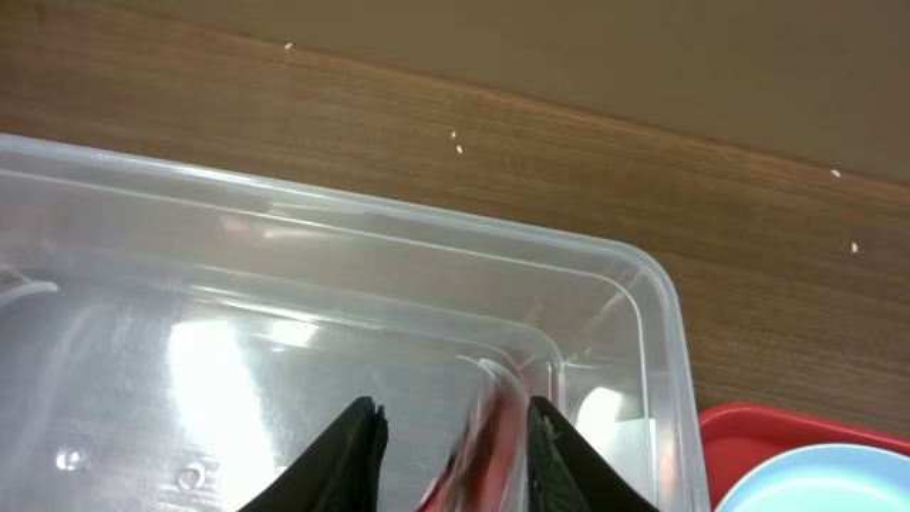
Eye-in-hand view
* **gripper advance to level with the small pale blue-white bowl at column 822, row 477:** 75 millimetres.
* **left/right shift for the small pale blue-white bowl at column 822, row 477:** 171 millimetres to the right.
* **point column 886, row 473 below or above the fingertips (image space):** Below.
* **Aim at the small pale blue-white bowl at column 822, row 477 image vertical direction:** Down.
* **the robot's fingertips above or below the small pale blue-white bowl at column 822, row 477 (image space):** Above.
